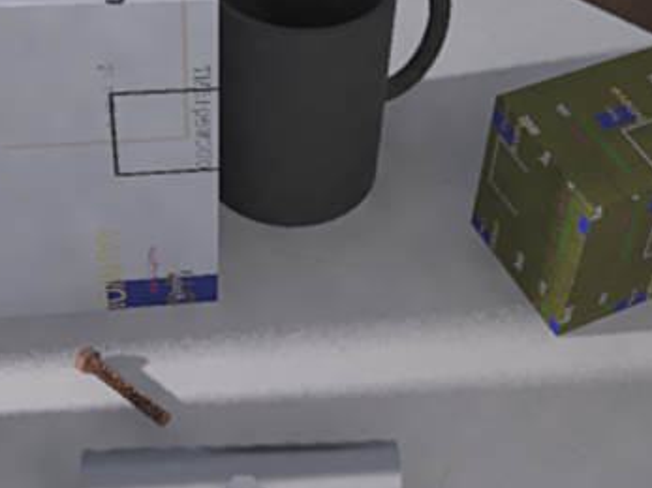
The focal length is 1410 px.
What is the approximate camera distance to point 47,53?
463 millimetres

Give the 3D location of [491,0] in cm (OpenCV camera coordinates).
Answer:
(8.3, -12.2, 70.9)

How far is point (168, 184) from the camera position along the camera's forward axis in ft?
1.69

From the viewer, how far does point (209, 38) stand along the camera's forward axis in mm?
467

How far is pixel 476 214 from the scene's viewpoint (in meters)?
0.60

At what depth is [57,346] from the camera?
0.55 m

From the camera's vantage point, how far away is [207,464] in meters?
0.49

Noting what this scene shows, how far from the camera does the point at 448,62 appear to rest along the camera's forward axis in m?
0.68

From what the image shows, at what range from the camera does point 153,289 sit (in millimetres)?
560

